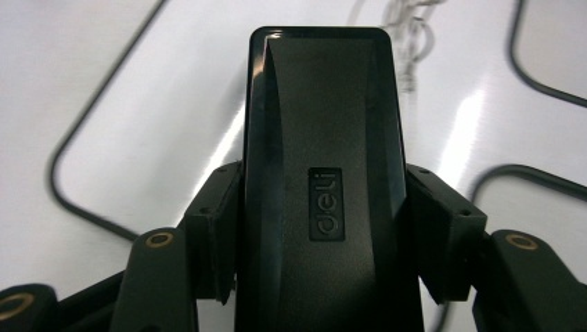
> What is the distance between the camera and point (260, 216)? Report lengths in centimetres. Just the number.
8
> How much distance separates the camera from the eraser at (321, 172)? Report lengths in centimetres. Just the number.
8
> How far is point (274, 213) from where the picture was taken? Report lengths in centimetres. Just the number.
8
> Work out how far point (290, 288) is from the camera's viewpoint. Report lengths in centimetres. Just the number.
7
